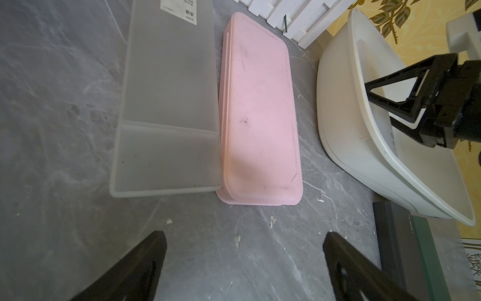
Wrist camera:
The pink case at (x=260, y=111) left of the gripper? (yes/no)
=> no
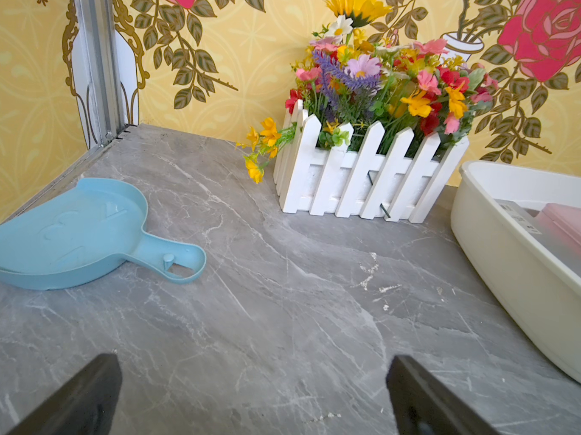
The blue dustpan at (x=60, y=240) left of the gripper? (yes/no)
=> yes
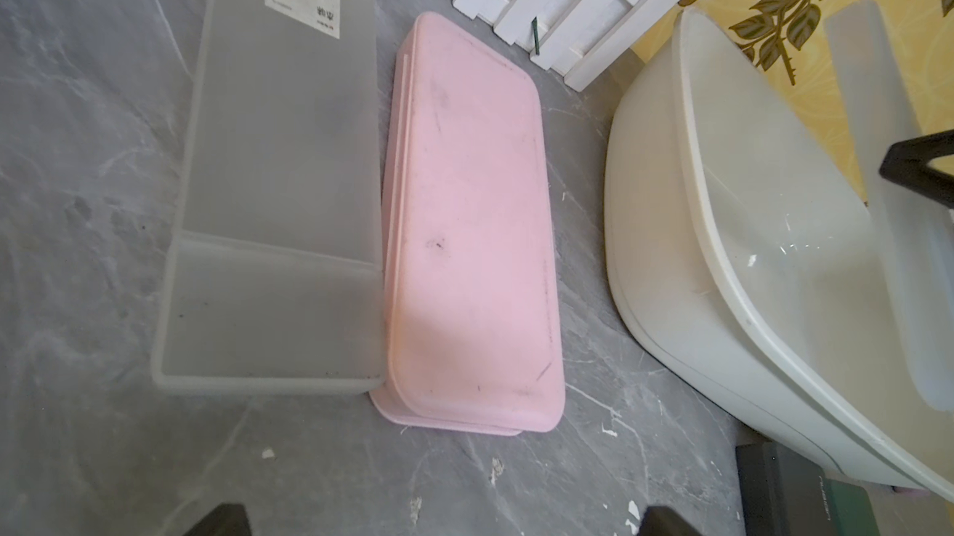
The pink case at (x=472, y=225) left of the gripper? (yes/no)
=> no
